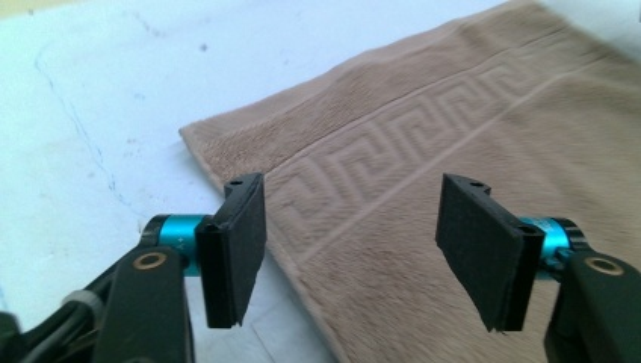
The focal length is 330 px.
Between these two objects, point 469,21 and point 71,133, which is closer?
point 71,133

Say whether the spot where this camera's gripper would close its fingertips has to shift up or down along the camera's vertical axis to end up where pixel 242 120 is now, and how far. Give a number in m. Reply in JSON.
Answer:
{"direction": "up", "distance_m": 0.044}

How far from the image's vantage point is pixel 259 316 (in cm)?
13.7

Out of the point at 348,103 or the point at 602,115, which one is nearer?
the point at 348,103

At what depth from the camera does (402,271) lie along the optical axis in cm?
15.5

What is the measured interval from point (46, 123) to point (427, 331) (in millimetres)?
222

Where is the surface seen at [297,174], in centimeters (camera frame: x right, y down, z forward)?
(-1.3, -0.4, 17.9)

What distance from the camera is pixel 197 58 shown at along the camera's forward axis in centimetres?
22.0

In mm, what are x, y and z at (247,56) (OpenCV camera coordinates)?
(-51, -86, 227)

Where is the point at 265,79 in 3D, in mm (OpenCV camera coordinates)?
(-37, -67, 216)

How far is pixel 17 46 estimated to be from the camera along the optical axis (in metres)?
0.21

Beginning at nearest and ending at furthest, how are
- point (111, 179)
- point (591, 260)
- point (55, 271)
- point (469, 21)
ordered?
point (591, 260) → point (55, 271) → point (111, 179) → point (469, 21)

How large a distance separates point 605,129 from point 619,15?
0.19 metres

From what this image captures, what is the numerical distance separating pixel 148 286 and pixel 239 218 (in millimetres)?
24

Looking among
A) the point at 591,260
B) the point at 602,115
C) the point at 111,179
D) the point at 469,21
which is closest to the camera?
the point at 591,260

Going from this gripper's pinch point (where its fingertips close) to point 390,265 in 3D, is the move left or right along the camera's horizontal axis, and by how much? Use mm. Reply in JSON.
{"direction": "right", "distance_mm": 24}

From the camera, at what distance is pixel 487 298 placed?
76mm

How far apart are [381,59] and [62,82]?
0.21 meters

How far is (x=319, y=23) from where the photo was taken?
0.26 metres

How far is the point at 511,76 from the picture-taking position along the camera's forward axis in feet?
0.83

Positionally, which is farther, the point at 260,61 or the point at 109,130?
the point at 260,61

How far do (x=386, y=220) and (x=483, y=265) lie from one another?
9.1cm

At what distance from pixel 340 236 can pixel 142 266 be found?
108 mm

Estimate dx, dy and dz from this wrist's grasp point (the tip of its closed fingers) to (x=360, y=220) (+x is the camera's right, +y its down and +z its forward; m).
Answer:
(0.011, 0.012, 0.054)

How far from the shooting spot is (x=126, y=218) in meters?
0.15

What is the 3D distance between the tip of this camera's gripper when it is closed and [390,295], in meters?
0.06

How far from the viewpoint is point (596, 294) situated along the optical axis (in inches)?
2.24
